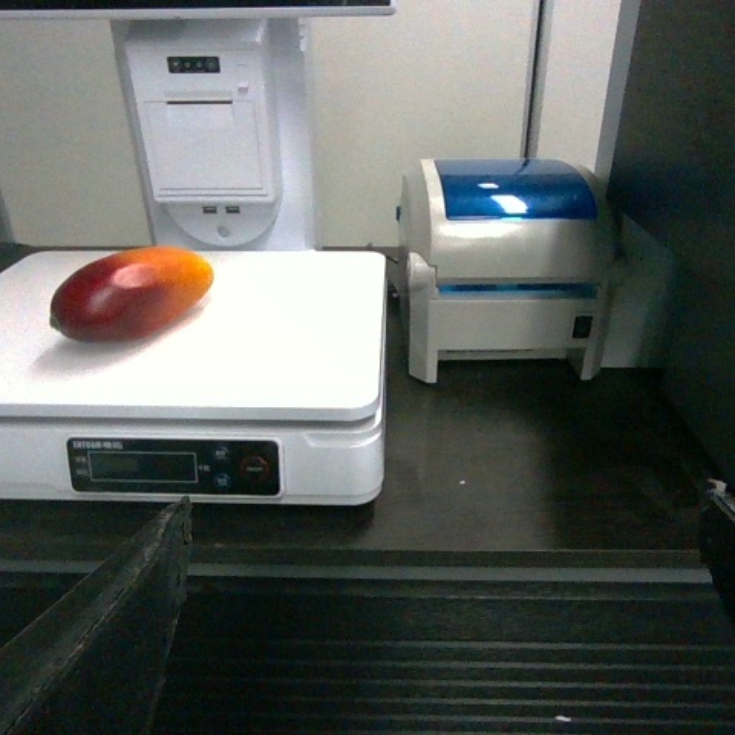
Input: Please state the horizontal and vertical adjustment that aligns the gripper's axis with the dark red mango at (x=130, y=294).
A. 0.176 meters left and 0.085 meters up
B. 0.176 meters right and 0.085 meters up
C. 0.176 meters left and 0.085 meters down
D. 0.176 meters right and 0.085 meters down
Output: C
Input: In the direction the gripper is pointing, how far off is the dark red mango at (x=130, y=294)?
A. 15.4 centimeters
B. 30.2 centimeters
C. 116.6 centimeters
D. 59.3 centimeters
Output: B
